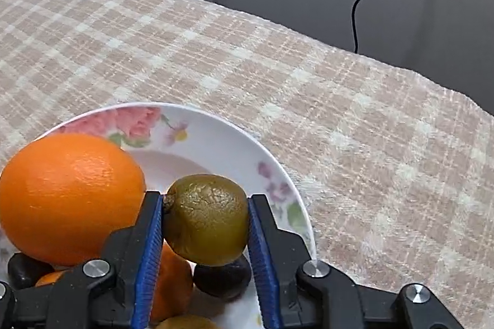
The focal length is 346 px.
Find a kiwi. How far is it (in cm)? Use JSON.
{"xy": [207, 219], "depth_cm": 10.8}
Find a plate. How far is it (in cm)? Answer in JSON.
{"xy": [276, 189], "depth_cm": 15.7}
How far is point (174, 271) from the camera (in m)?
0.134
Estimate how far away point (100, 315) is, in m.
0.065
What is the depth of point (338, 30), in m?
0.409
